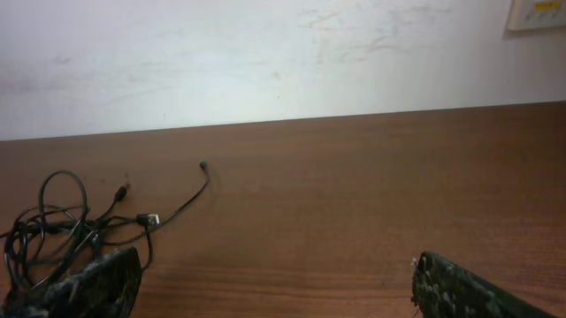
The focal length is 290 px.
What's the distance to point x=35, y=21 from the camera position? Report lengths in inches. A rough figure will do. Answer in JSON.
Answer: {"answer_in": 23}
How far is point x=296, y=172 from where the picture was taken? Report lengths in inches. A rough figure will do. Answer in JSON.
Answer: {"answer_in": 18}
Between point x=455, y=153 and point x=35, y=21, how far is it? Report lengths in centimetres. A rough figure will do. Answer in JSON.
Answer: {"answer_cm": 82}
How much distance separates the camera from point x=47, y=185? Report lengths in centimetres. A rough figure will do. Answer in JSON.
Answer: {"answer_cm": 50}
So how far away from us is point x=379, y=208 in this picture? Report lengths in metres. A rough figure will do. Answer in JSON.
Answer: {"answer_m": 0.36}
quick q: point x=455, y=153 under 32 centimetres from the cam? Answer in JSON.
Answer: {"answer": false}
